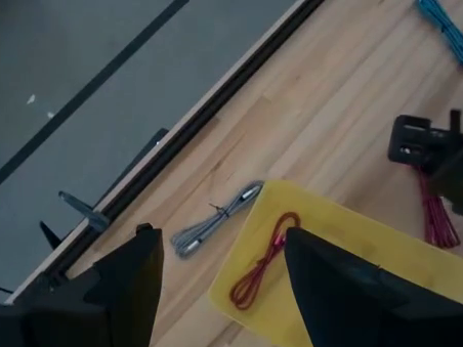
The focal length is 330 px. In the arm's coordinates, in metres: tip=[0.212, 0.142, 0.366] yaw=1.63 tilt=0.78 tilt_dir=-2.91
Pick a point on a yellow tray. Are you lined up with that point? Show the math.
Yellow tray: pixel (406, 256)
Where the gripper would land if lowered straight down: (255, 313)
Error right in the image ≈ 0.205 m
Error up in the image ≈ 0.070 m
Image right, in the arm's axes = (cos(yaw), sin(yaw)) = (cos(1.63), sin(1.63)) = (-0.059, 0.998)
Image up, in the arm's axes = (-sin(yaw), cos(yaw)) = (-0.998, -0.059)
Move = error right * image right + error up * image up = 0.205 * (-0.059, 0.998) + 0.070 * (-0.998, -0.059) = (-0.082, 0.200) m
Goal = tip + move = (0.212, 0.142) + (-0.082, 0.200) = (0.130, 0.342) m
Length of the move = sqrt((-0.082)^2 + 0.200^2) = 0.216 m
Lined up (within 0.02 m)? 0.216 >= 0.02, so no
